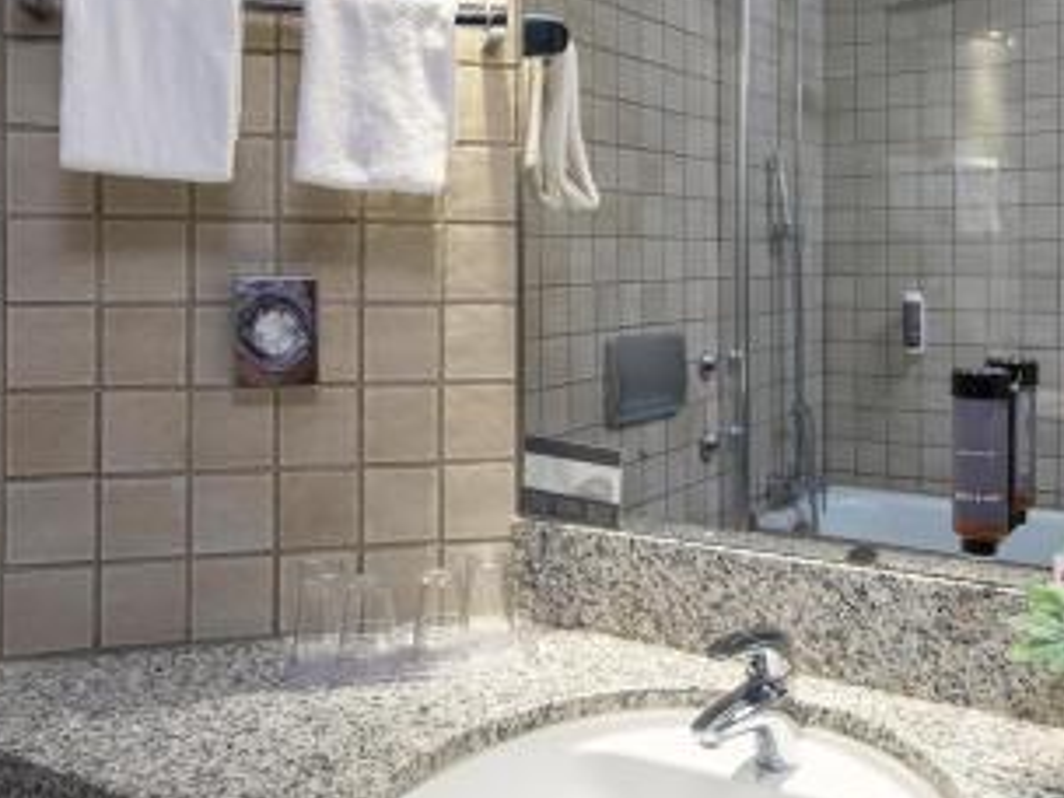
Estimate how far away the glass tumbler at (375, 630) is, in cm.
126.3
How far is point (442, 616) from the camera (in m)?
1.287
